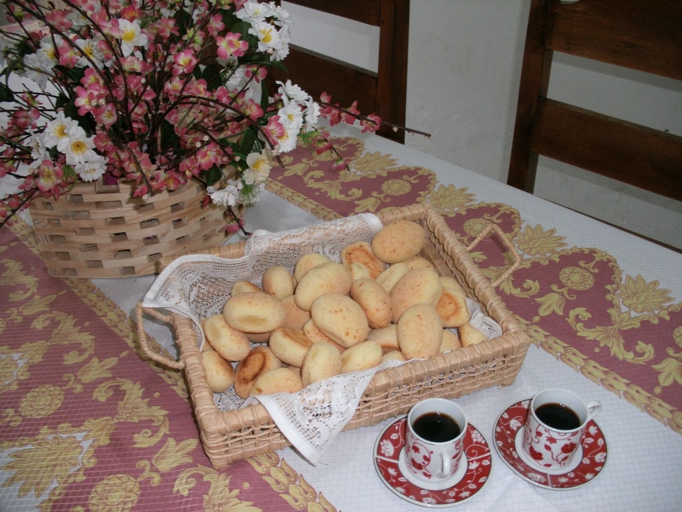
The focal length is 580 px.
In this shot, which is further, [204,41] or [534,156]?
[534,156]

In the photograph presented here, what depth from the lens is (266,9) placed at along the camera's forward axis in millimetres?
798

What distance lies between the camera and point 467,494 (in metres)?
0.65

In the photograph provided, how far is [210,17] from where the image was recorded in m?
0.79

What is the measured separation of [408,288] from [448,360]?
0.13 m

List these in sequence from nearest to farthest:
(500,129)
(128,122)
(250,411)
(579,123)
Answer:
1. (250,411)
2. (128,122)
3. (579,123)
4. (500,129)

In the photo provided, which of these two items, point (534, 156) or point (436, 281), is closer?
point (436, 281)

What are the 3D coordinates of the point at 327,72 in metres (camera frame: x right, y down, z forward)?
(-0.04, -0.53, 1.69)

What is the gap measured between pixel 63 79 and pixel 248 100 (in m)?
0.25

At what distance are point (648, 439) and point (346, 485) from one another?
0.39 meters

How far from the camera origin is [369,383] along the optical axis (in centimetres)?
68

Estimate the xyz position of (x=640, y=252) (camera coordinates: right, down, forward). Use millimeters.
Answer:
(550, -7, 1065)

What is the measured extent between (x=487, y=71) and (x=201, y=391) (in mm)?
2776

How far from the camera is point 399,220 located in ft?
3.21

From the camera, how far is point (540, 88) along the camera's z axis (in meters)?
1.38

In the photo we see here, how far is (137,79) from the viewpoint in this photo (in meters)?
0.75

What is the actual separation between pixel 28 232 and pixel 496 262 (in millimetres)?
908

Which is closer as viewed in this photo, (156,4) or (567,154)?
(156,4)

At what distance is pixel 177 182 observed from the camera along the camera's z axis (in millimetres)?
856

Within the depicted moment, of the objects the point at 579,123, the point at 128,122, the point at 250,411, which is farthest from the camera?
the point at 579,123

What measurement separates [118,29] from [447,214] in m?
0.71

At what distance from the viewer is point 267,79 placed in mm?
1895

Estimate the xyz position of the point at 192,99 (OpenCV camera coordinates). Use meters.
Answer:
(-0.23, -0.24, 0.89)
